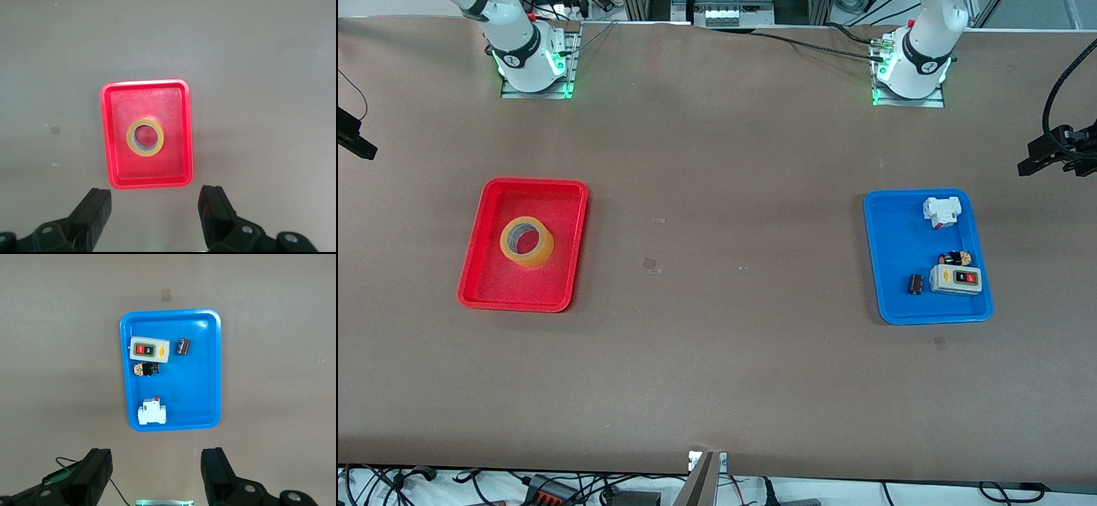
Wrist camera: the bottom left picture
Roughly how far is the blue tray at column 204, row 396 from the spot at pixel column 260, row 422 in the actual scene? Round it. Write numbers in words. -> nineteen centimetres
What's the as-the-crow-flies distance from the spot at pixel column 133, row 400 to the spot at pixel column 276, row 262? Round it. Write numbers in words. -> fifty-three centimetres
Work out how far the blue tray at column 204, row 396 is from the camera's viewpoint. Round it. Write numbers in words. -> sixty centimetres
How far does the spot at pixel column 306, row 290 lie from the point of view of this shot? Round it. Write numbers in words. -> fifty-four centimetres
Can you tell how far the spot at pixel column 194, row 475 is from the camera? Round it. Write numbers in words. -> sixty-six centimetres
